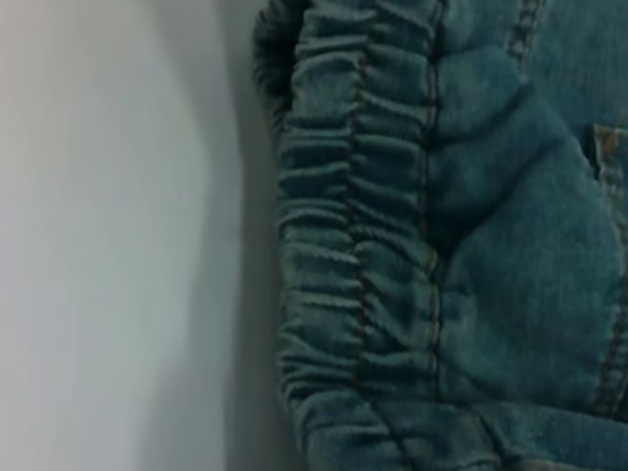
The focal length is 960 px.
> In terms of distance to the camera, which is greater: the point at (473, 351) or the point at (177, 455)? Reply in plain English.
It would be the point at (473, 351).
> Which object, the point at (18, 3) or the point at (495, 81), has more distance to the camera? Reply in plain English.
The more distant is the point at (495, 81).
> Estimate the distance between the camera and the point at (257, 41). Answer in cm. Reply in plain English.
Its depth is about 24 centimetres.
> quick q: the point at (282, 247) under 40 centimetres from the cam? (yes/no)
yes
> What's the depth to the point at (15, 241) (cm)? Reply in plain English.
Close to 19 centimetres.
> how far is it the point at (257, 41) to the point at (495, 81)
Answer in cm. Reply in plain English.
Around 6 centimetres.
